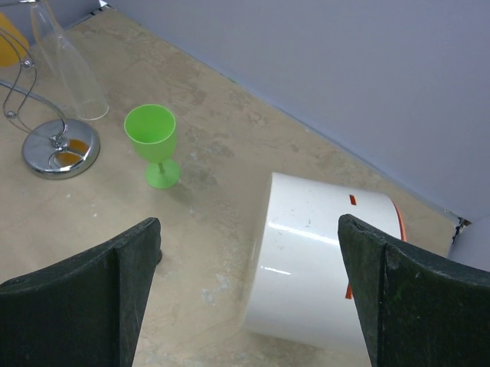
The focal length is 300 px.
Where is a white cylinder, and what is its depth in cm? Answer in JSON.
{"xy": [300, 300], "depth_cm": 33.6}
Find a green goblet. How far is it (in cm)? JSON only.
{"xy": [150, 125], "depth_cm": 54.3}
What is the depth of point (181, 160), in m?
0.668
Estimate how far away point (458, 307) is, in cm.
6.4
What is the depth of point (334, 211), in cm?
36.9
